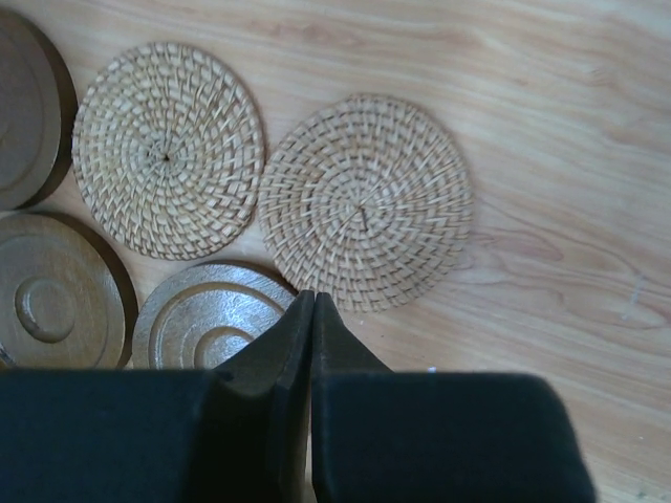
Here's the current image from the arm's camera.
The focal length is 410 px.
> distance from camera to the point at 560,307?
roughly 18 cm
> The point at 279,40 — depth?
roughly 19 cm
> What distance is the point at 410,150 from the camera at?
roughly 18 cm
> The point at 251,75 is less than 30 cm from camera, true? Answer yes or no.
yes
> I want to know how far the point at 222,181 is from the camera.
roughly 20 cm
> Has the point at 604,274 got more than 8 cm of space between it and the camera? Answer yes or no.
yes
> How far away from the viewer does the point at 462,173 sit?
roughly 18 cm
